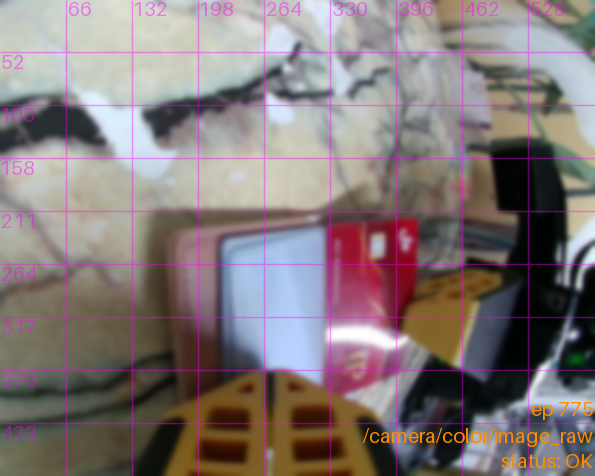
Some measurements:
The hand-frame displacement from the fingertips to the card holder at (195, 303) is 1.4 centimetres left, 3.0 centimetres up and 0.1 centimetres back.
